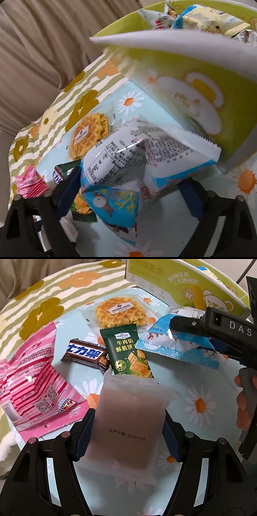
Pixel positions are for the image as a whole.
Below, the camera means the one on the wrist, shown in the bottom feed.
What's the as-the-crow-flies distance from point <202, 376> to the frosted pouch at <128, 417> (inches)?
6.1 inches
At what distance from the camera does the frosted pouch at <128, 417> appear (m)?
0.095 meters
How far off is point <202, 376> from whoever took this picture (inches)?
7.0 inches
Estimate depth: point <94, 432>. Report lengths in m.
0.095 meters
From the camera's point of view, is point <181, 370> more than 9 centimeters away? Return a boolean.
true
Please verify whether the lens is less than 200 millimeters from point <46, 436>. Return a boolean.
true
